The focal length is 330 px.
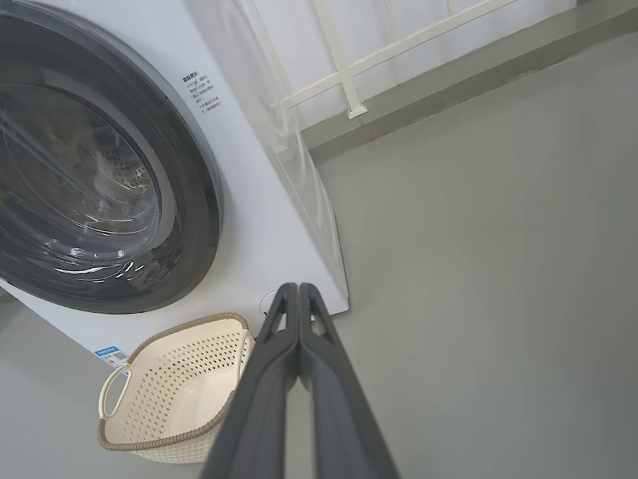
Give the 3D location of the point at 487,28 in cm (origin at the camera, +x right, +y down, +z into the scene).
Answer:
(58.7, -73.4, 116.7)

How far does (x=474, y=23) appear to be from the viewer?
1.155m

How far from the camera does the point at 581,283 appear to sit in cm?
50.6

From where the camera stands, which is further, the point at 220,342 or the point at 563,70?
the point at 563,70

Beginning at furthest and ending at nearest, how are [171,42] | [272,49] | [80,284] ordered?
1. [272,49]
2. [80,284]
3. [171,42]

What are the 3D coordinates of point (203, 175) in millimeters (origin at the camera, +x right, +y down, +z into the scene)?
(-146, -80, 404)

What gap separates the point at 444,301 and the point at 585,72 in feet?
2.954

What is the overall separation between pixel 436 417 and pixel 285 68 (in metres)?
1.106

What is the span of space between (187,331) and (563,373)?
589 millimetres

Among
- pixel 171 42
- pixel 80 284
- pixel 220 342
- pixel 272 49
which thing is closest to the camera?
pixel 171 42

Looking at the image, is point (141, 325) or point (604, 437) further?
point (141, 325)

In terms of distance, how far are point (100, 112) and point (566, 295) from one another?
2.228ft

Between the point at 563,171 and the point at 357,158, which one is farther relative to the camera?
the point at 357,158

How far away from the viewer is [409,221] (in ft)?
2.556

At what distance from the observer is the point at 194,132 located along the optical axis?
1.262ft

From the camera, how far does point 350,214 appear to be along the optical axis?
35.35 inches

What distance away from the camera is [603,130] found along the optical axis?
0.742 metres

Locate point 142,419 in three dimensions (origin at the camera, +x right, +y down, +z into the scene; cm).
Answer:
(-32.6, 33.5, 57.0)

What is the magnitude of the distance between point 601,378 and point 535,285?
157 mm

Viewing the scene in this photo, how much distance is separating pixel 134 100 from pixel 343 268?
473mm

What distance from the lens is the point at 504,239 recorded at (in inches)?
24.67

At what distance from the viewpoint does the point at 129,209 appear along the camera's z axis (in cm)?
47.5

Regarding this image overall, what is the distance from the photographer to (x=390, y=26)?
3.583ft
